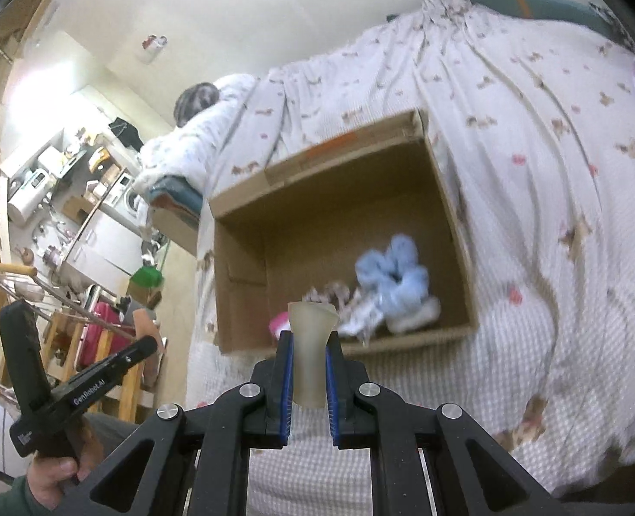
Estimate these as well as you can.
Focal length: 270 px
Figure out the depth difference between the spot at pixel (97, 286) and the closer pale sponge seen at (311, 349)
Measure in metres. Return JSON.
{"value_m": 1.682}
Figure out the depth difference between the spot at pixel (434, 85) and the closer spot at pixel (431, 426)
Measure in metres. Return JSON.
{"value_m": 0.453}
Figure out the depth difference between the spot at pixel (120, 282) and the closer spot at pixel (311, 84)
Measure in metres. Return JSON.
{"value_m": 1.179}
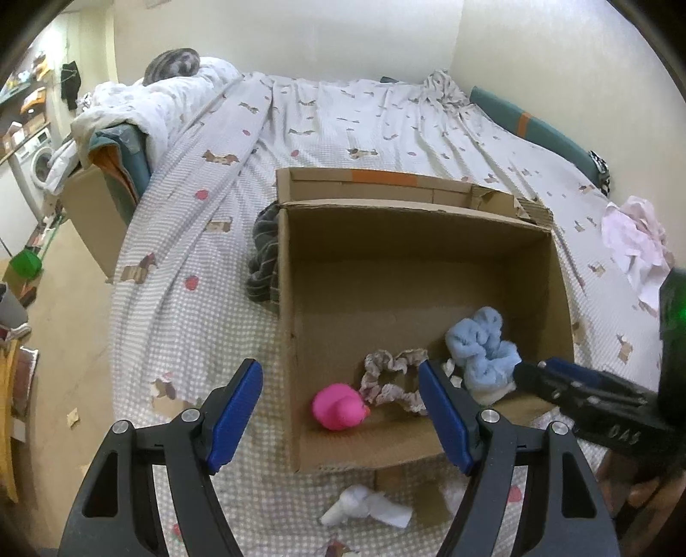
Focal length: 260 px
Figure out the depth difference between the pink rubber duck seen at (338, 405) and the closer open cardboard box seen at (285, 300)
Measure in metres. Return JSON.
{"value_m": 0.045}
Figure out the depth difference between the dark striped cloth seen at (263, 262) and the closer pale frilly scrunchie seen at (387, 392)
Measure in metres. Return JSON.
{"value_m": 0.050}
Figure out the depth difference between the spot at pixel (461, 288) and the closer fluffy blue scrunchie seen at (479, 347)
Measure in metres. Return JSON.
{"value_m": 0.052}
